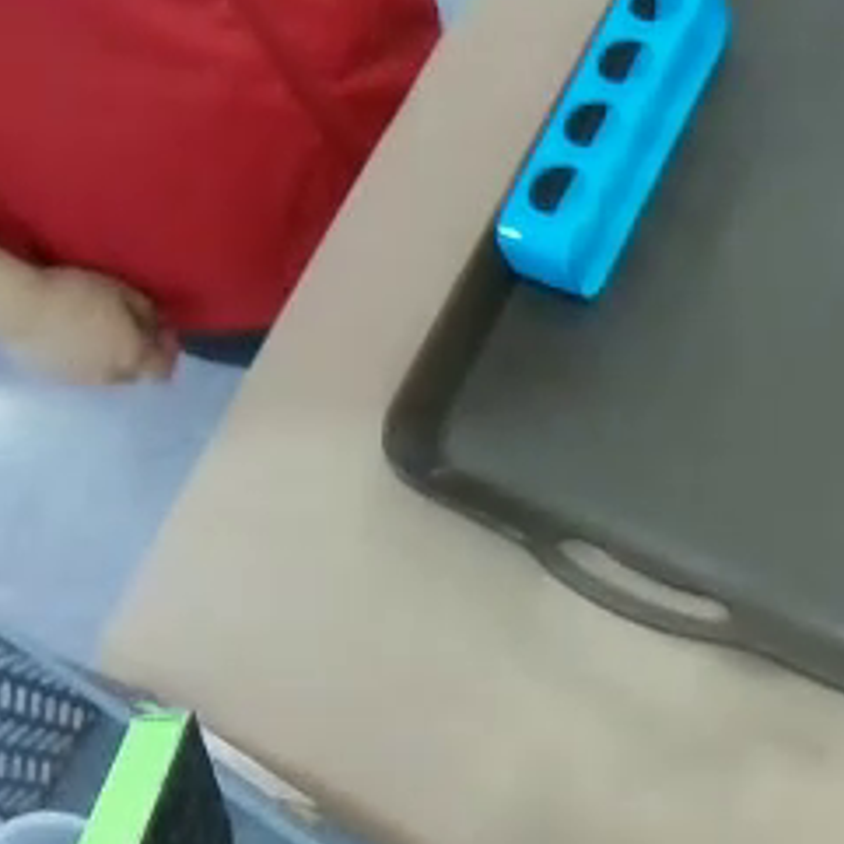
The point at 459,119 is 0 millimetres above the table.
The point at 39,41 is 127 millimetres above the table.
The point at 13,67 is 124 millimetres above the table.
